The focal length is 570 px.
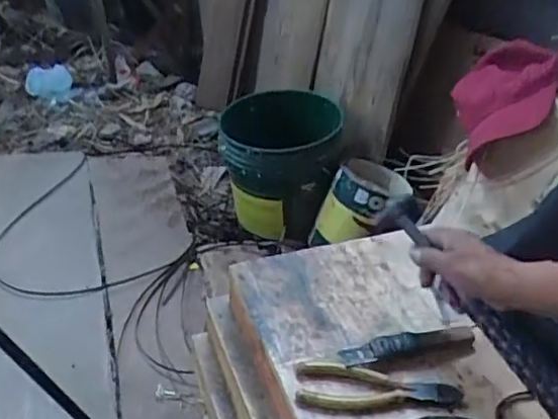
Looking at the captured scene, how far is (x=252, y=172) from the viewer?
1291 mm

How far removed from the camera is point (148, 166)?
1.54 m

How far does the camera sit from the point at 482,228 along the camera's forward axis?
2.790ft

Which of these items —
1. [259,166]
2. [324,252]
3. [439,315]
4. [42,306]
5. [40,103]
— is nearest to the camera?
[439,315]

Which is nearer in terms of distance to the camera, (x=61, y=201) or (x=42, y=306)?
(x=42, y=306)

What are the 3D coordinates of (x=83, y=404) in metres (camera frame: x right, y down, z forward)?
(-0.314, 0.312, 0.903)

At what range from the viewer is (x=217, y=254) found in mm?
1256

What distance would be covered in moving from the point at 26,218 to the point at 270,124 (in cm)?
62.1

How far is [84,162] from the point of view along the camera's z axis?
4.910ft

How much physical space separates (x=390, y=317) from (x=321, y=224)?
2.202ft

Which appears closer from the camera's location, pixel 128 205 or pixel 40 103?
pixel 128 205

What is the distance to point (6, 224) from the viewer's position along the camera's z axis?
4.305ft

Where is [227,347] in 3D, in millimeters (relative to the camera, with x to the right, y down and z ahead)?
(-66, 176, 730)

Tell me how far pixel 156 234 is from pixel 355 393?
87.0 cm

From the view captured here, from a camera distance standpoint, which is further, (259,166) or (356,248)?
(259,166)

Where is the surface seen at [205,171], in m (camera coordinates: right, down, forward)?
(-0.233, -0.120, 1.805)

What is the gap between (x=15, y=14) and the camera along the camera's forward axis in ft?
8.18

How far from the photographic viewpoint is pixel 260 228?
4.730 ft

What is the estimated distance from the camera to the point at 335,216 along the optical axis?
1288 mm

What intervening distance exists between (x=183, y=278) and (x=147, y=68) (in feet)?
4.26

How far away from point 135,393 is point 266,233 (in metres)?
0.60

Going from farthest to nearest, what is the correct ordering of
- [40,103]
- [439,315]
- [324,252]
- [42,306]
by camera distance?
[40,103]
[42,306]
[324,252]
[439,315]

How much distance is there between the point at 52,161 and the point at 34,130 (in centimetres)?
47.1
